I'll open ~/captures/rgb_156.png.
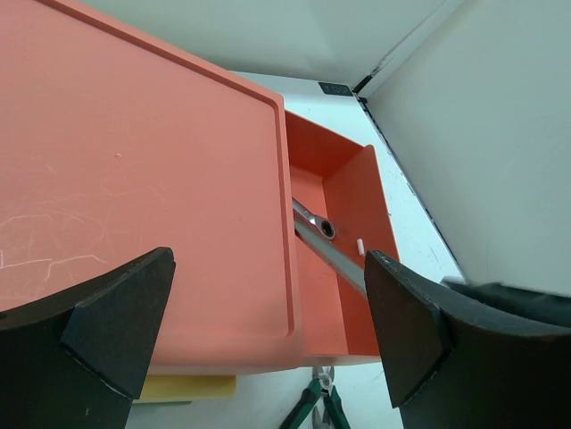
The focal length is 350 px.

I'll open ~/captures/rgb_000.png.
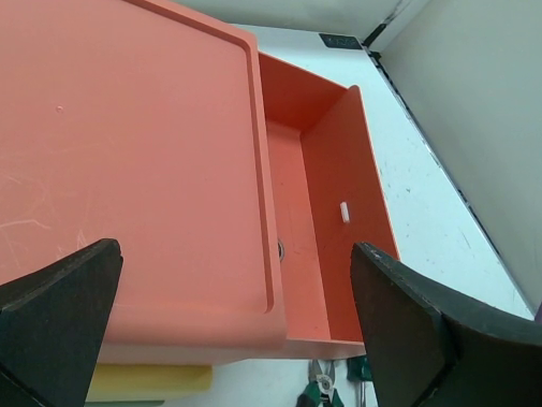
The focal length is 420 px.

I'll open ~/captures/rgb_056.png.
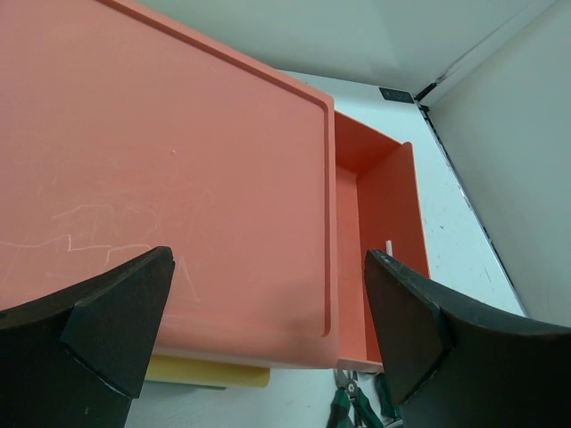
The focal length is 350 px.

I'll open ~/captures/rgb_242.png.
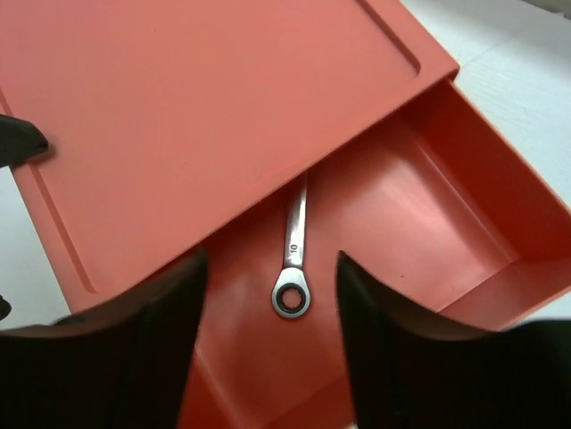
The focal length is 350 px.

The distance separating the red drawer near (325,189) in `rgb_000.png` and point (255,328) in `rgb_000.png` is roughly 0.160 m.
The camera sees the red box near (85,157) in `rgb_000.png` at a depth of 0.165 m.
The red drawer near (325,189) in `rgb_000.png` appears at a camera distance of 0.314 m.
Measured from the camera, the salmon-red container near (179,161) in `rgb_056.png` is 0.177 m away.
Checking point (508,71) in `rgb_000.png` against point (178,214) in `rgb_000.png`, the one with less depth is point (178,214) in `rgb_000.png`.
